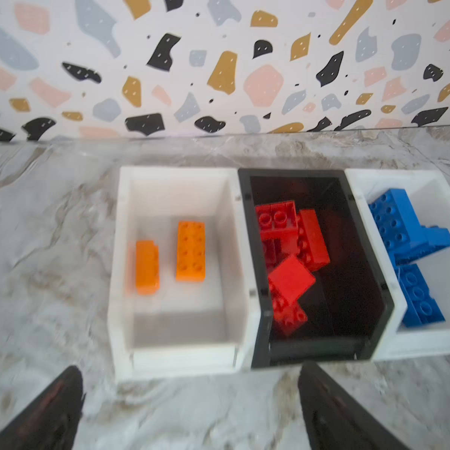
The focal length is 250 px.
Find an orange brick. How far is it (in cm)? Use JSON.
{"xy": [190, 235], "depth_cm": 28.9}
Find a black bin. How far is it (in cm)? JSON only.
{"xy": [348, 305], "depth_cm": 25.9}
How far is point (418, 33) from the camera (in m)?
0.32
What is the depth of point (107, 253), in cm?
29.6
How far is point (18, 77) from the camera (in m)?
0.30
